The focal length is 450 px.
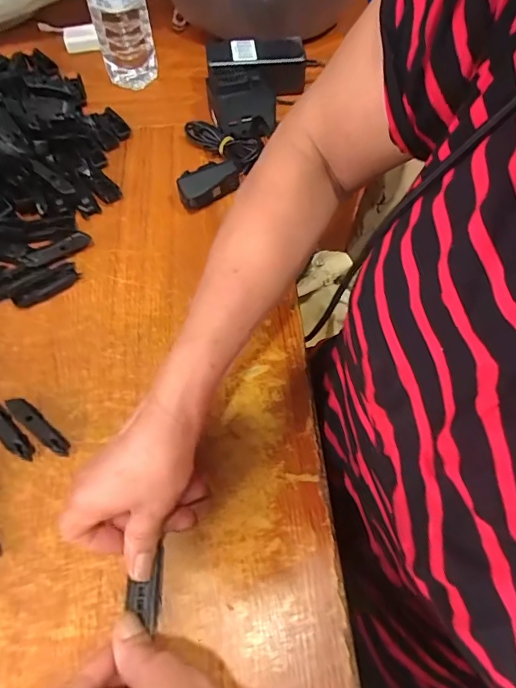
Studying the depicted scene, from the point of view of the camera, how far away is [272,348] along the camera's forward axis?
1.409 ft

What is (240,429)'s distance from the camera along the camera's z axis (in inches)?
15.56

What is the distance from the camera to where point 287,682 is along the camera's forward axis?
12.30 inches

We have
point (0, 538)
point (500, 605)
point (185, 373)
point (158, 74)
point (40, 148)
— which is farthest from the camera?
point (158, 74)

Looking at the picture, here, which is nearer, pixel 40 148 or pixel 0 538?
pixel 0 538

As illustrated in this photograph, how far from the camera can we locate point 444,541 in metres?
0.219

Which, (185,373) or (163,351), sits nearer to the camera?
(185,373)

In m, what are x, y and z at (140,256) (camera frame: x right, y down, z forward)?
(-0.124, -0.093, 0.479)

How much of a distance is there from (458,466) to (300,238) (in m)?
0.189

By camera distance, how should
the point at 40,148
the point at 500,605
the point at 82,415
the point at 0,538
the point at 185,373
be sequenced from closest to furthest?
the point at 500,605
the point at 185,373
the point at 0,538
the point at 82,415
the point at 40,148

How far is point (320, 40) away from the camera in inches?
26.38

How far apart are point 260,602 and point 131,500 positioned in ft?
0.408

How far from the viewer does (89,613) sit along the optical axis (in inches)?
13.12

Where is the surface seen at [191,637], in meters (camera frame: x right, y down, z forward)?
(-0.046, 0.204, 0.326)

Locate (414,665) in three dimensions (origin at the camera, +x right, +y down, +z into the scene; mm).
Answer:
(129, 264, 381)

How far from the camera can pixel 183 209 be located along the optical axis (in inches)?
20.36

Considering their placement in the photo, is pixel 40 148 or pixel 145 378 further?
pixel 40 148

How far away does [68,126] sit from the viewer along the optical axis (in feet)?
1.716

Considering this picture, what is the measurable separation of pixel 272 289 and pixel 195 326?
6.2 centimetres

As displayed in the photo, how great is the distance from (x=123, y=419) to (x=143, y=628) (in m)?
0.161

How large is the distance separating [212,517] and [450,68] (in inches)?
13.17

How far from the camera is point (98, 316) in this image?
1.463 ft

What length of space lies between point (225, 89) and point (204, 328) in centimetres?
36.1
